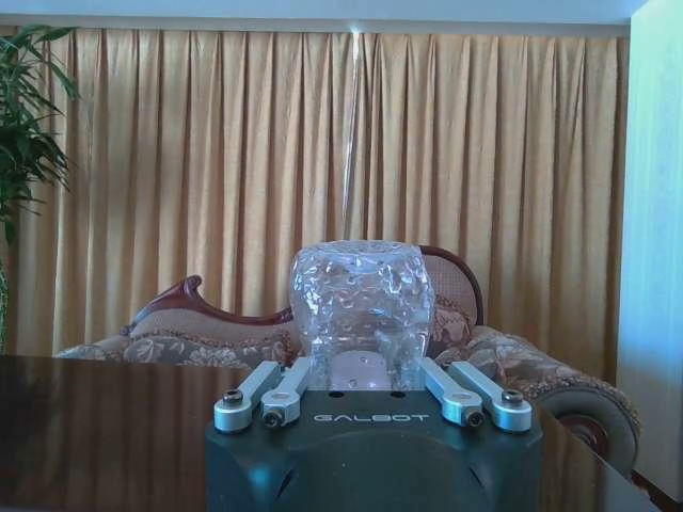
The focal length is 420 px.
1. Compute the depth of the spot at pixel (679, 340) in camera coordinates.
Around 1.65 metres.
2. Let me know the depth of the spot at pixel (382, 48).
Around 2.51 metres.
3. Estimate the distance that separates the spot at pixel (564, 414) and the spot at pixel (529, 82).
Around 2.12 metres.
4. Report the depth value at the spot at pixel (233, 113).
Around 2.52 metres.
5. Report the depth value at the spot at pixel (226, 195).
Around 2.53 metres.
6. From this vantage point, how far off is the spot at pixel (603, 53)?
Around 2.47 metres.
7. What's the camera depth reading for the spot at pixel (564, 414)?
Around 1.06 metres.
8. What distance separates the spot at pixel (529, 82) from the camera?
Around 2.49 metres.
